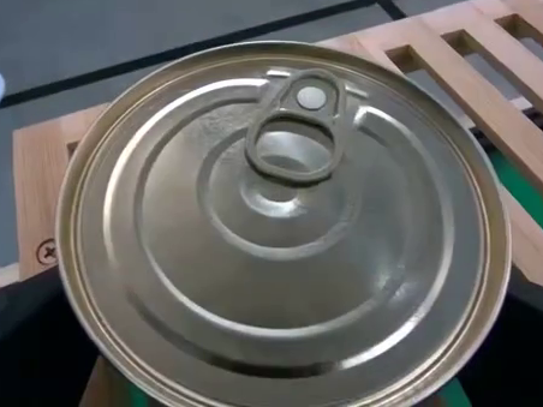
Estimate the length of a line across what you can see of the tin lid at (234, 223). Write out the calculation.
True size: about 9.2 cm
Opposite edges: (58, 223), (506, 223)
Apparent size = 506 - 58 = 448 px
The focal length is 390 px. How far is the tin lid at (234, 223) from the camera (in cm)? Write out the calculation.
Distance = focal length * true size / apparent size = 390 * 9.2 / 448 = 8.0 cm
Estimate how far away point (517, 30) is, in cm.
17.7
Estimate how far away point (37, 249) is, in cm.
12.5
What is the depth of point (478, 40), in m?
0.17
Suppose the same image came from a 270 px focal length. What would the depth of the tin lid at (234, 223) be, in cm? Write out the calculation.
Distance = focal length * true size / apparent size = 270 * 9.2 / 448 = 5.5 cm
